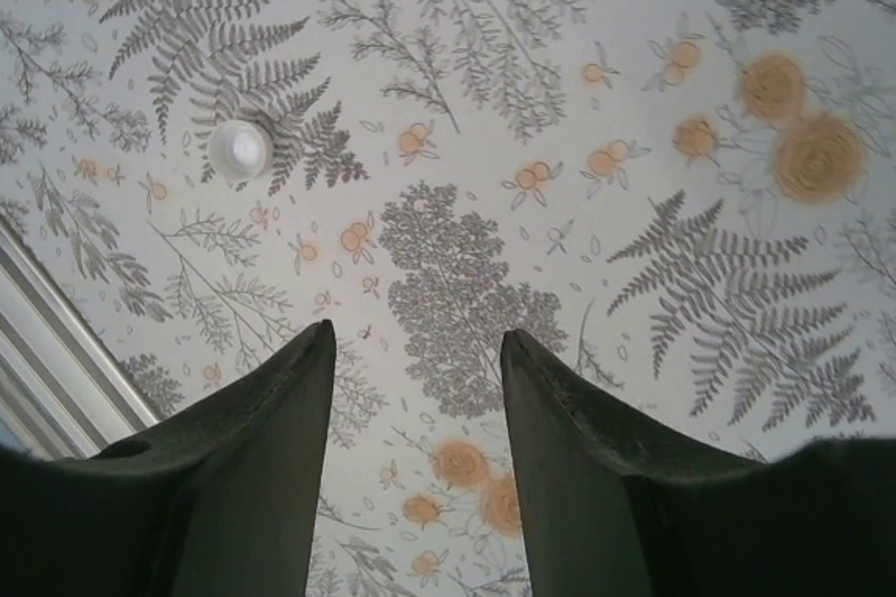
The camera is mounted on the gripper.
<question>whats the distance to the white cap at pixel <239, 150> from the gripper fingers
[inches]</question>
<answer>8.0 inches</answer>
<question>Tell me how far the end effector's fingertips are from the metal rail at pixel <16, 310>. [inches]</question>
<answer>12.7 inches</answer>
